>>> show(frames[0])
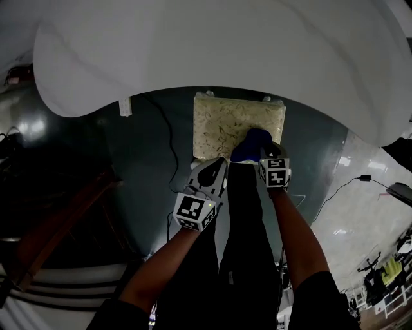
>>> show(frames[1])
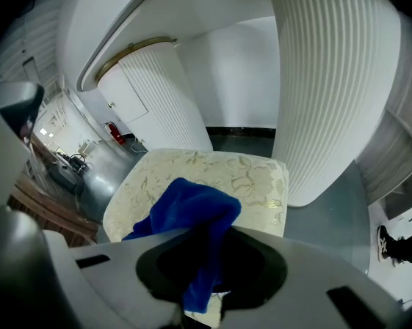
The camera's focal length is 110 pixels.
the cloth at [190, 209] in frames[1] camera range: 0.10 metres
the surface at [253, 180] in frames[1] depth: 0.14 metres
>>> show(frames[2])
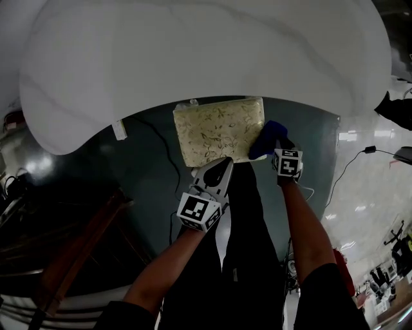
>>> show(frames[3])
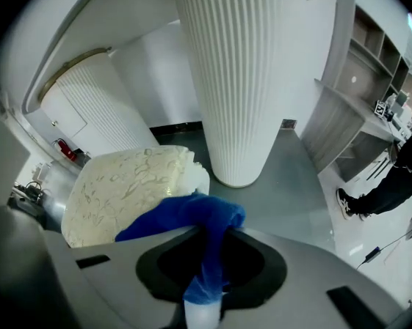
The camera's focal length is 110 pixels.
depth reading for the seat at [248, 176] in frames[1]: 0.15 metres
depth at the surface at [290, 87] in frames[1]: 0.19 metres
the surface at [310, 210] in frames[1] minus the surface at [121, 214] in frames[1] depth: 0.20 metres
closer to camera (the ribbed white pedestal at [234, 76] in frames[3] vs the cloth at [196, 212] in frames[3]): The cloth
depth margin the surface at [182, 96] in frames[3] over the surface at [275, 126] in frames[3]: 0.42 metres
